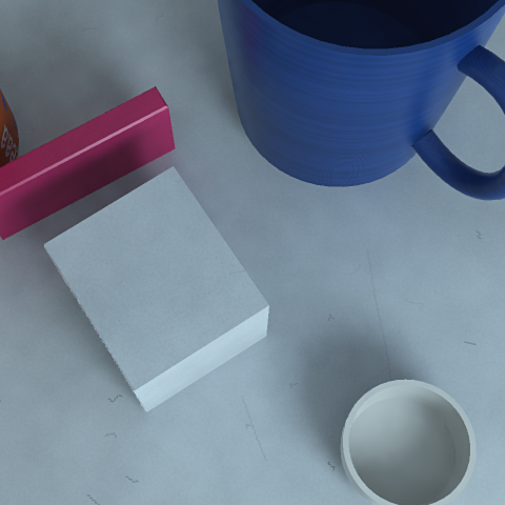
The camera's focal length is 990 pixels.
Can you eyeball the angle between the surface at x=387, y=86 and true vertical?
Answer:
3°
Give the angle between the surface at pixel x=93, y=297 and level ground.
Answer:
0°
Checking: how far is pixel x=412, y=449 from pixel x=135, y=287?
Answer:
5 in
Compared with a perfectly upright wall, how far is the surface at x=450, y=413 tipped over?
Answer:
3°
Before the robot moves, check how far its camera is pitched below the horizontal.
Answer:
72°
